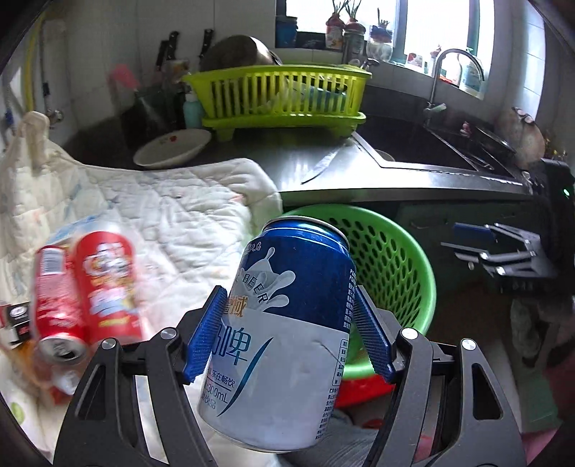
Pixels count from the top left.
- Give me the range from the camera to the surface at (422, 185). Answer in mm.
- The depth is 389 millimeters.
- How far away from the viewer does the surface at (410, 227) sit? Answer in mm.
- Approximately 454 millimeters.
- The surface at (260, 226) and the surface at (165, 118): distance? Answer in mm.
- Around 519 millimeters.
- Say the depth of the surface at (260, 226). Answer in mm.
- Close to 334 millimeters.
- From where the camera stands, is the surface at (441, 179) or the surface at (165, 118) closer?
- The surface at (441, 179) is nearer the lens.
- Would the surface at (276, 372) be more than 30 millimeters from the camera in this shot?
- Yes
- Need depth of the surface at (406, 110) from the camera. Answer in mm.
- That's 731 millimeters.
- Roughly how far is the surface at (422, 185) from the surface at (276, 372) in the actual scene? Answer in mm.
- Just about 448 millimeters.
